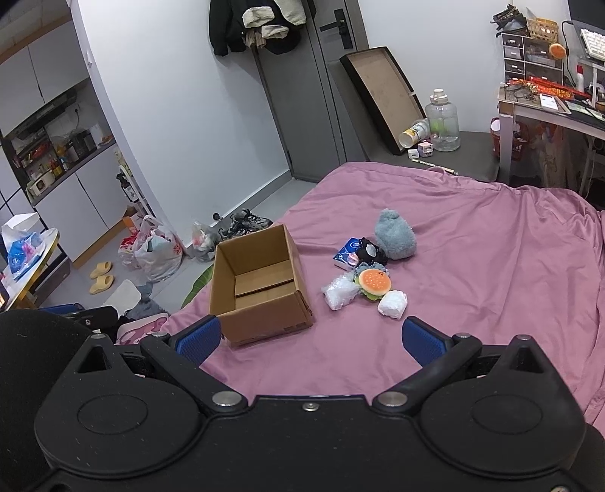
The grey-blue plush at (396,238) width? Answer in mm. Something like 98 millimetres.
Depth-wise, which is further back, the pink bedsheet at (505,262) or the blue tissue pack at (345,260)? the blue tissue pack
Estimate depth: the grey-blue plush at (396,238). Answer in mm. About 513 millimetres from the camera.
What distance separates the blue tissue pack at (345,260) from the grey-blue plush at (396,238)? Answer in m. Somewhere around 0.113 metres.
